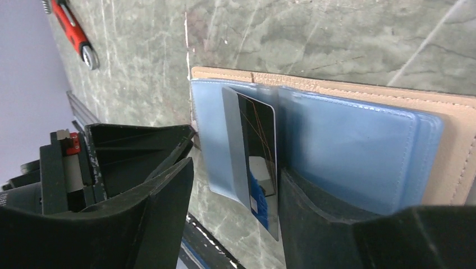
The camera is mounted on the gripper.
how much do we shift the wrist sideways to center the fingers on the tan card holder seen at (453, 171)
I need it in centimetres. Roughly 8 centimetres to the right for the tan card holder seen at (453, 171).
